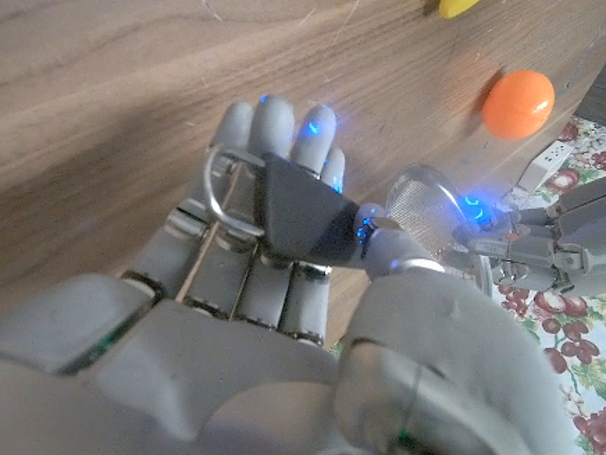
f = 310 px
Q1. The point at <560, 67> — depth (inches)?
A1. 21.8 inches

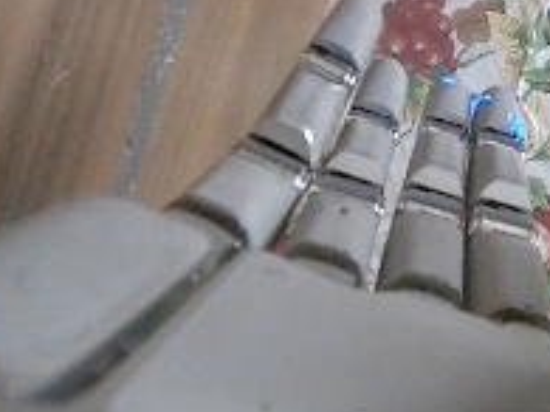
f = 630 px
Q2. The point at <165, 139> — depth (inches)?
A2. 12.7 inches

